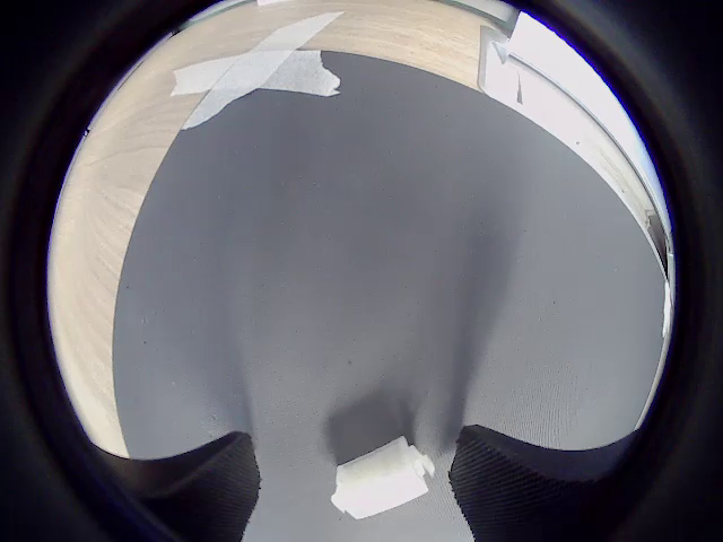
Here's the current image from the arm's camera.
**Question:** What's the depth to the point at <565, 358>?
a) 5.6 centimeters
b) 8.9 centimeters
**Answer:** b

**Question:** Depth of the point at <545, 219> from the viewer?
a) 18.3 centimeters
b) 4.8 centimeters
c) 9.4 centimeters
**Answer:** c

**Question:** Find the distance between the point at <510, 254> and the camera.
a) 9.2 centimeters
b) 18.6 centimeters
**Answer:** a

